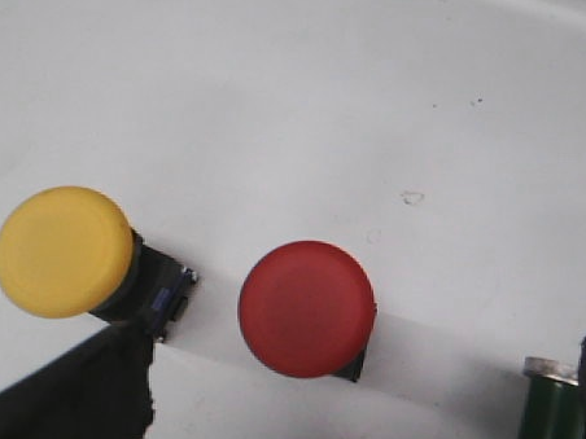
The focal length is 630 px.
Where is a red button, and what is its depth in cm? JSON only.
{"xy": [306, 303], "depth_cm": 17.8}
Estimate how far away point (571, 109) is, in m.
0.277
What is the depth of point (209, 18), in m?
0.289
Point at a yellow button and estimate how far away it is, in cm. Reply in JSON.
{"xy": [66, 242], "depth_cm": 18.2}
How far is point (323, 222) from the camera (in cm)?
26.1
